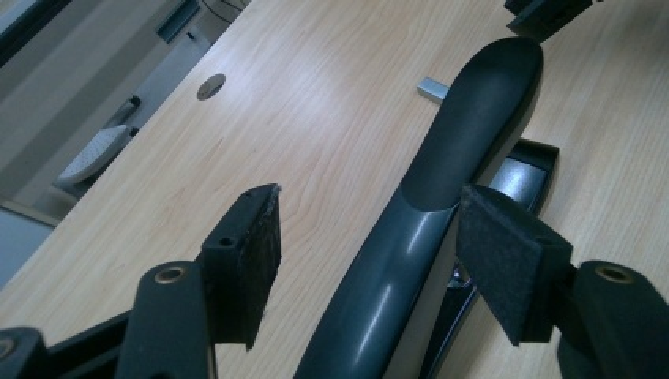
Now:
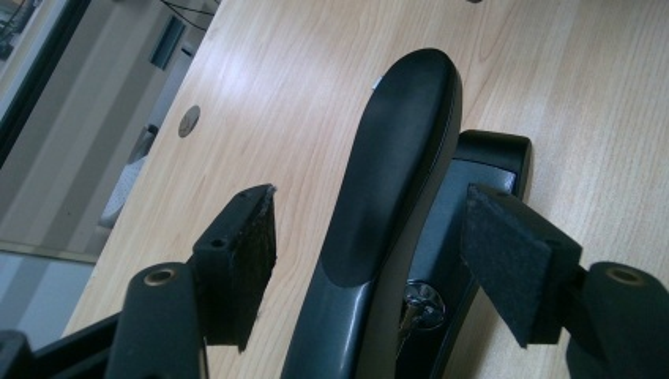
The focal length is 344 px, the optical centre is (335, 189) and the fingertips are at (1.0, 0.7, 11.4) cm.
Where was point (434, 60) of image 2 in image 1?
[527, 47]
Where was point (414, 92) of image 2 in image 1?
[504, 72]
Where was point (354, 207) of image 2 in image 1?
[437, 159]
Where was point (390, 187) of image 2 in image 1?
[473, 146]
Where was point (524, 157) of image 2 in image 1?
[555, 160]
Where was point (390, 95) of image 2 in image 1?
[478, 73]
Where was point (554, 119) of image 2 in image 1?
[581, 136]
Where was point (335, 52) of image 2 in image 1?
[380, 51]
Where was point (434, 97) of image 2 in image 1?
[525, 77]
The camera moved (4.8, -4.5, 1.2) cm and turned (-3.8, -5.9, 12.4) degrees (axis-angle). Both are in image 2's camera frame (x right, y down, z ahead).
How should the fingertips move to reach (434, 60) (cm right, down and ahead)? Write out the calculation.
Match in image 1: (527, 47)
Lens distortion: small
Without the rotation = (527, 47) rotated by (3.8, 5.9, -12.4) degrees = (542, -37)
Parallax in x = 542 - 434 = 108 px
Pixels from centre = 542 - 335 = 207 px
Depth = (focal length * move right - pixels from centre * move ahead) / parallax = (344 * 4.8 - 207 * 1.2) / 108 = (1651.2 - 248.4) / 108 = 1402.8 / 108 = 13.0 cm
Right of the camera = (x - centre x) * depth / focal length = (434 - 335) * 13.0 / 344 = 3.7 cm
Down from the camera = (y - centre y) * depth / focal length = (60 - 189) * 13.0 / 344 = -4.9 cm
From the fingertips = (right, down, depth) - fingertips = (3.7, -4.9, 13.0) - (1.0, 0.7, 11.4) = (2.7, -5.6, 1.6) cm
Would closing now pinch that exact spot? no
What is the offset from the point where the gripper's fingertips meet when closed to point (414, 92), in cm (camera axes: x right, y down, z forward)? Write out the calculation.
Match in image 1: (504, 72)
Lens distortion: small
Without the rotation = (504, 72) rotated by (3.8, 5.9, -12.4) degrees = (521, -2)
Parallax in x = 521 - 414 = 107 px
Pixels from centre = 521 - 335 = 186 px
Depth = (focal length * move right - pixels from centre * move ahead) / parallax = (344 * 4.8 - 186 * 1.2) / 107 = (1651.2 - 223.2) / 107 = 1428 / 107 = 13.3 cm
Right of the camera = (x - centre x) * depth / focal length = (414 - 335) * 13.3 / 344 = 3.1 cm
Down from the camera = (y - centre y) * depth / focal length = (92 - 189) * 13.3 / 344 = -3.8 cm
From the fingertips = (right, down, depth) - fingertips = (3.1, -3.8, 13.3) - (1.0, 0.7, 11.4) = (2.1, -4.5, 1.9) cm
Would closing now pinch that exact spot? no
